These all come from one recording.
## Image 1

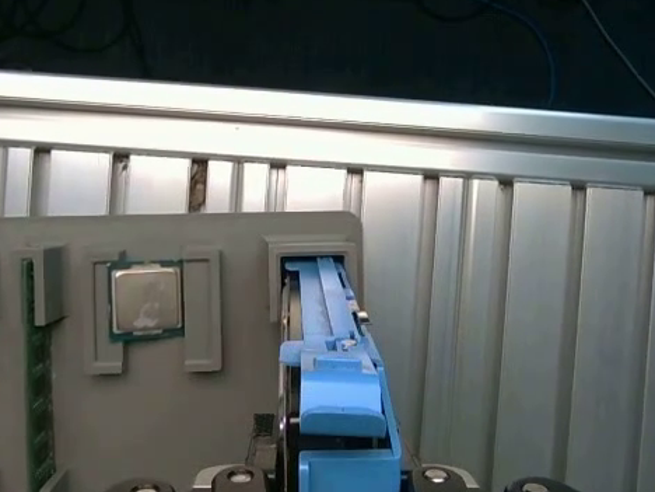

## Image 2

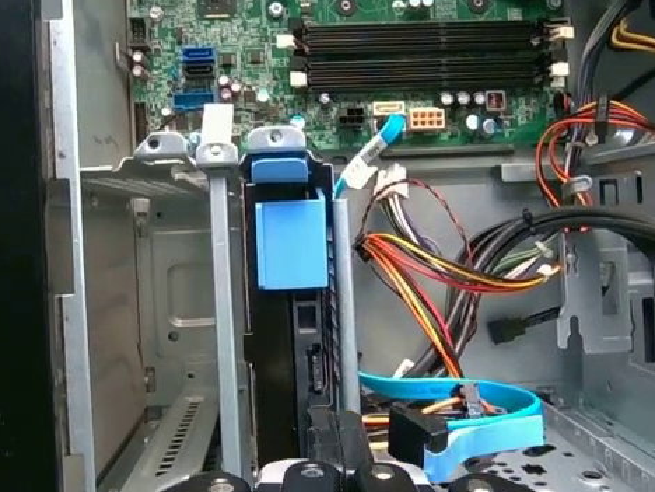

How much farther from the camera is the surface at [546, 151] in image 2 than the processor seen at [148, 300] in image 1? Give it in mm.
51
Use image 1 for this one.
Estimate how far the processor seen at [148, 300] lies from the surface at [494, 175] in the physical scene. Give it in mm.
186
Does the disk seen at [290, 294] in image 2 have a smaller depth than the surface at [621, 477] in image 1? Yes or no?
Yes.
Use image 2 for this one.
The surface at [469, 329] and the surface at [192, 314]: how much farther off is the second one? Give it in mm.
48
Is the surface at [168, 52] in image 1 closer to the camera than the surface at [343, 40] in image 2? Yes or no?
No.
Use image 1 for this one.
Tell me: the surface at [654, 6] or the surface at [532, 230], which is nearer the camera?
surface at [532, 230]
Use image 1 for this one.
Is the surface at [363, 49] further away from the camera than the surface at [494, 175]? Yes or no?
Yes.
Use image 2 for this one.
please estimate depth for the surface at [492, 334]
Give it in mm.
330
